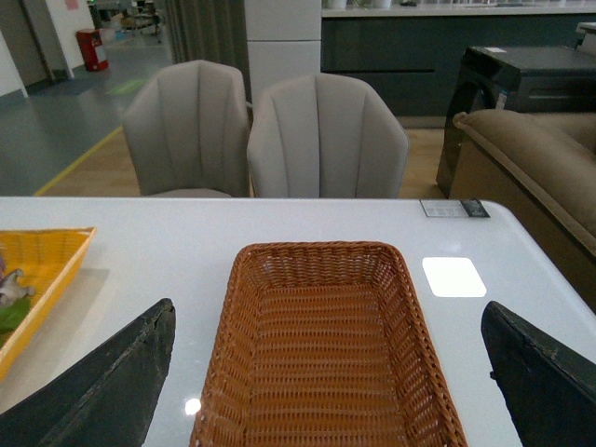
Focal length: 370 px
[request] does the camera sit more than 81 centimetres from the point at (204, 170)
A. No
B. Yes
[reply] B. Yes
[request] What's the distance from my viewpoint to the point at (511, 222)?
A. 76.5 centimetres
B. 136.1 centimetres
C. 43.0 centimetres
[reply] A. 76.5 centimetres
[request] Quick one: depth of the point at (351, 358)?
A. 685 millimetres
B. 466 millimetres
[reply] B. 466 millimetres
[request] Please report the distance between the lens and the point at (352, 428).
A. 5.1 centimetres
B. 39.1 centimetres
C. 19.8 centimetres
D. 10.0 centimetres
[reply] B. 39.1 centimetres
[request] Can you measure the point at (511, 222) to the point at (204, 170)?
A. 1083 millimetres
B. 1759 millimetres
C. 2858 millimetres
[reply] A. 1083 millimetres
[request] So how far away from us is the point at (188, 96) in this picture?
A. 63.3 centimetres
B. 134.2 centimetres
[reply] B. 134.2 centimetres
